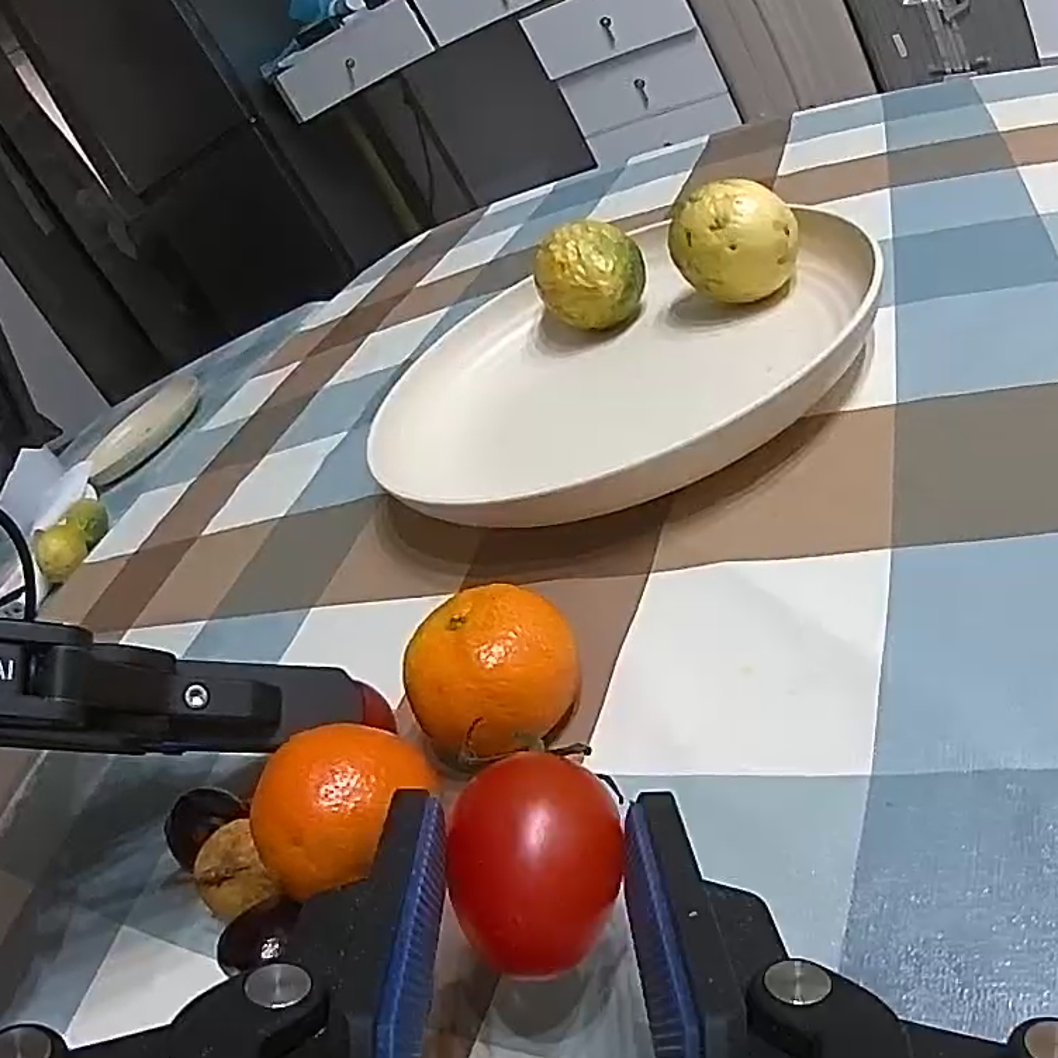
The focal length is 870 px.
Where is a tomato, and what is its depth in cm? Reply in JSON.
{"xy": [532, 842], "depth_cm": 11.8}
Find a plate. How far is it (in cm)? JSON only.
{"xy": [525, 422], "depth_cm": 32.8}
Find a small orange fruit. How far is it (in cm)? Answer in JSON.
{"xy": [329, 784], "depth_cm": 17.2}
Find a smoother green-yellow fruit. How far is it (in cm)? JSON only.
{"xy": [736, 225], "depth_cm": 28.3}
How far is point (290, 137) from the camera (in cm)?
190.7
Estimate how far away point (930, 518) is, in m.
0.198
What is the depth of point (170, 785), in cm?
26.7
